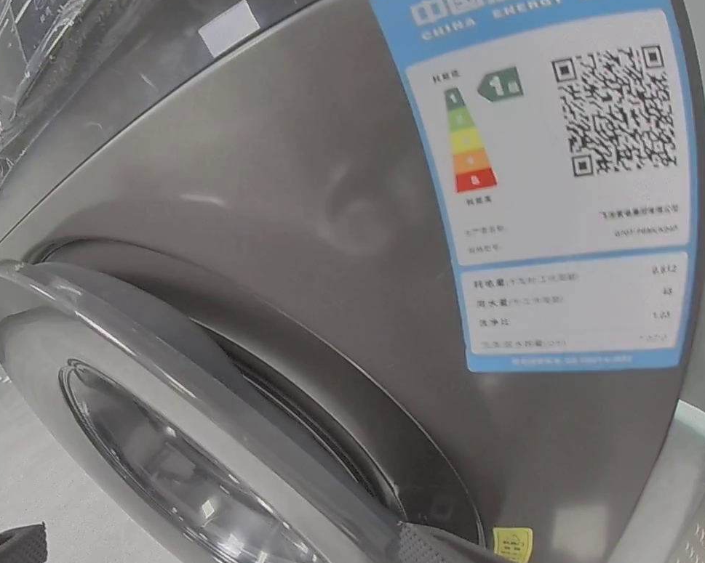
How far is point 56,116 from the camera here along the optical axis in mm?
118

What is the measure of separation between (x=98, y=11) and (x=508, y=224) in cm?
13.3

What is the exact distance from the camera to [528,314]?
0.11m

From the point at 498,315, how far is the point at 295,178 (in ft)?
0.23

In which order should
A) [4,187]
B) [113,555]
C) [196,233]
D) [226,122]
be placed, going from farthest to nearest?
[113,555]
[4,187]
[196,233]
[226,122]

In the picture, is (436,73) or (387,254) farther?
(387,254)

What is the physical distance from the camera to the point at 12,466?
1.04m

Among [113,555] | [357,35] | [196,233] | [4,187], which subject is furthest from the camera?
[113,555]

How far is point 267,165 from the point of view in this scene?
0.366 ft

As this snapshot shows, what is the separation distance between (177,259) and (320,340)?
6.7 centimetres

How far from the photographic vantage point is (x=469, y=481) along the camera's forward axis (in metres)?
0.15

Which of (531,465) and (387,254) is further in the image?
(531,465)

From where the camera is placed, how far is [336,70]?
9.2 cm

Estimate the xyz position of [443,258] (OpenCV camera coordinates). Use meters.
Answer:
(0.025, -0.007, 0.110)

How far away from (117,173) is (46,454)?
162.9 centimetres

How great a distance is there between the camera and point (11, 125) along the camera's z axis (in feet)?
0.40

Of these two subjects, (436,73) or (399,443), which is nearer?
(436,73)

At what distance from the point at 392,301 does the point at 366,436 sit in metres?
0.07

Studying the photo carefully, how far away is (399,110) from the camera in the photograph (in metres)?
0.09

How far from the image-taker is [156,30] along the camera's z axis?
0.305ft

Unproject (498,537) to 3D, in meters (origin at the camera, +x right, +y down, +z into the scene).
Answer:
(0.080, 0.118, 0.164)

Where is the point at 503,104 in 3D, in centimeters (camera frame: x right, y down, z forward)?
(3.6, -4.0, 8.6)

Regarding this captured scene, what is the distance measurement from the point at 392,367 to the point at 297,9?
113mm
